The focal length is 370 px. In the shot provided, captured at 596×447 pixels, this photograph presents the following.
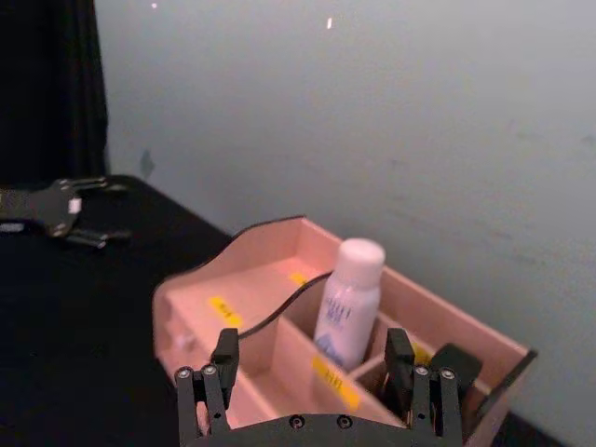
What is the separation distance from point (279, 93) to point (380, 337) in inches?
14.67

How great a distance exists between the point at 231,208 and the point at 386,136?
1.108ft

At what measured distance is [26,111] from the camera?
2.779 ft

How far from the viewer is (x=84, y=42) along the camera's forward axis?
2.826ft

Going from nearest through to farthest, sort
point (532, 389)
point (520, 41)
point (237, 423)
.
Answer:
point (237, 423), point (520, 41), point (532, 389)

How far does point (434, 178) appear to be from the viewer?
1.324ft

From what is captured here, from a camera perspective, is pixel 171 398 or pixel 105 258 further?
pixel 105 258

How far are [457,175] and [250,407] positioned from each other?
0.300 m

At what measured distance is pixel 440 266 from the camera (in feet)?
1.380

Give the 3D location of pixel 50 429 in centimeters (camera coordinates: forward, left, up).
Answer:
(30.8, 20.8, -17.5)

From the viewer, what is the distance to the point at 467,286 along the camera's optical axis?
40.4cm

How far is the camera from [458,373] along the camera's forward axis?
230 mm

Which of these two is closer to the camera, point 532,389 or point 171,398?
point 171,398

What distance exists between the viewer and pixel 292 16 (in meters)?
0.486

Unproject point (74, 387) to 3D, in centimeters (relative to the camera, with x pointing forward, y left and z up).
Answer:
(34.7, 21.2, -15.7)

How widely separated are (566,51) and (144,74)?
74.6 cm

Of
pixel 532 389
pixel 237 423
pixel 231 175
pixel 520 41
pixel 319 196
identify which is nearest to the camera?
pixel 237 423

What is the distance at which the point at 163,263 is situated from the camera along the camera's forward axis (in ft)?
1.864

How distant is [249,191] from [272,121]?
131 mm

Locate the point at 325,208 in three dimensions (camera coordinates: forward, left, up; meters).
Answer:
(0.519, -0.042, 0.022)

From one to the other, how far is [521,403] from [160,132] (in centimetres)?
77.0

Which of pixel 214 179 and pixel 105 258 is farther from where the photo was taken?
pixel 214 179

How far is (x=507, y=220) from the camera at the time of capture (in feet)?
1.188
